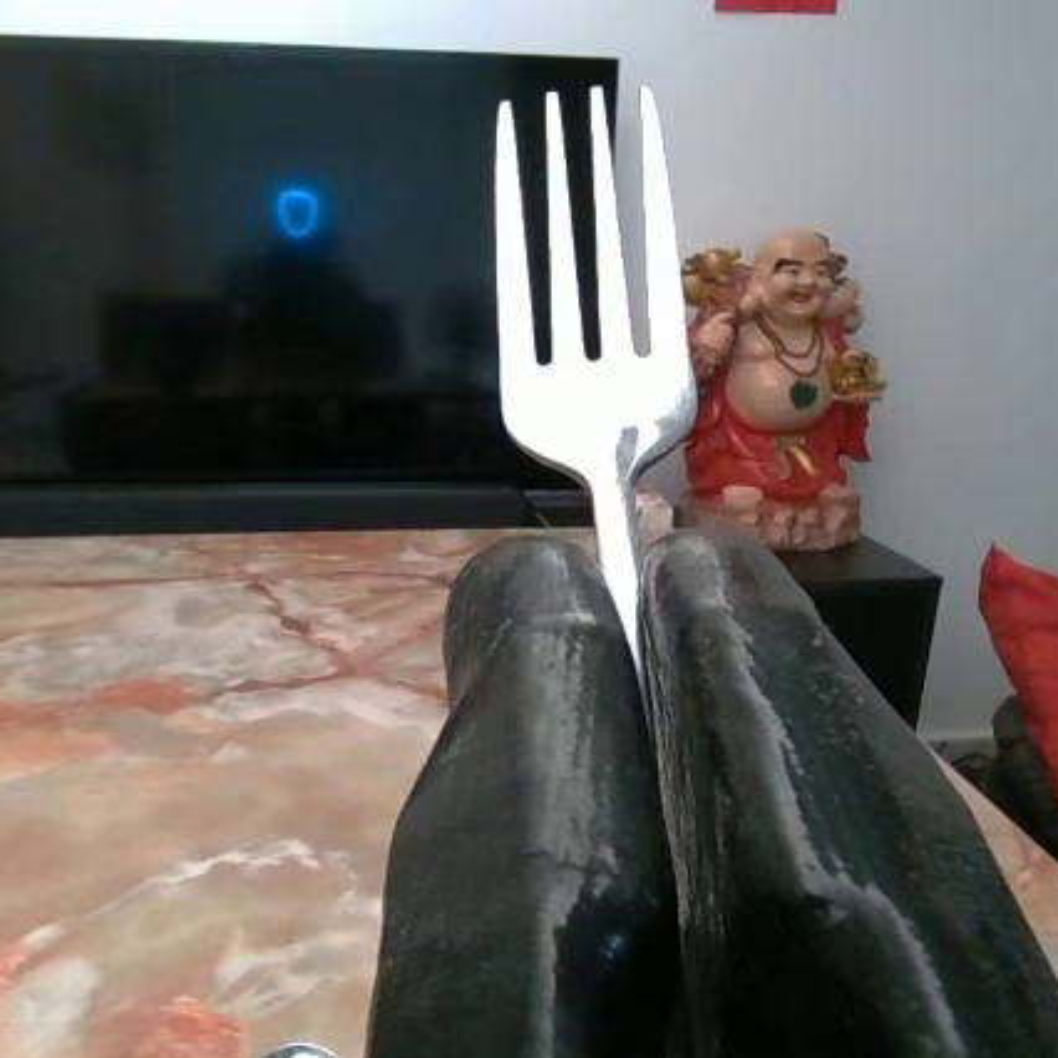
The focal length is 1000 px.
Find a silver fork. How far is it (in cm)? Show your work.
Location: (602, 415)
Edge pixels: (503, 380), (689, 367)
Apparent size = √((689 − 503)² + (380 − 367)²) = 186 px
True size ≈ 2.2 cm
Distance from the camera = focal length × true size ÷ apparent size = 1000 × 2.2 ÷ 186 = 11.8 cm
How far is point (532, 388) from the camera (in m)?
0.120
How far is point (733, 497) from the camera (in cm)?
147.5
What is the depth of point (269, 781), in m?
0.483
